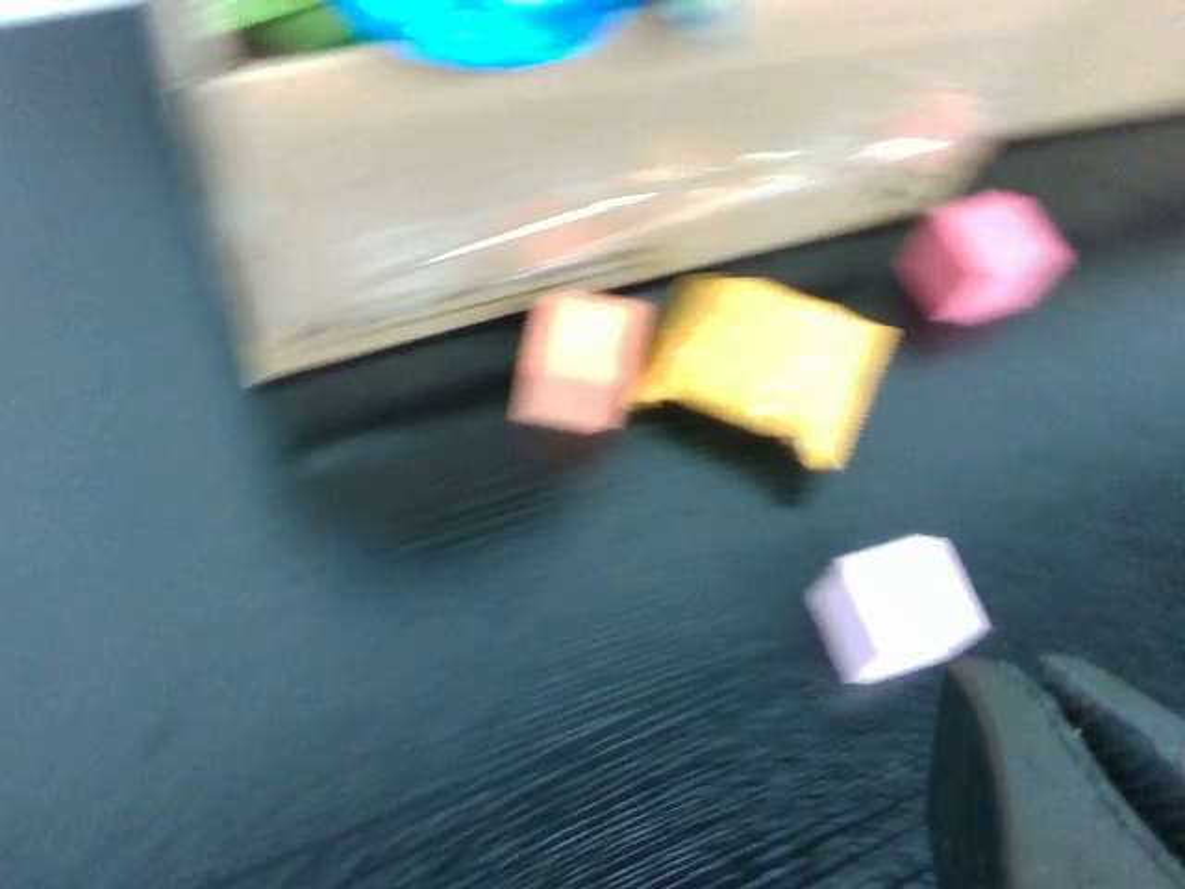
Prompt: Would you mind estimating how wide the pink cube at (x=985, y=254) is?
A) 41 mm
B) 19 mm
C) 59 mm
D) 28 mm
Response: C

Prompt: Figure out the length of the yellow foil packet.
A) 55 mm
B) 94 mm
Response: B

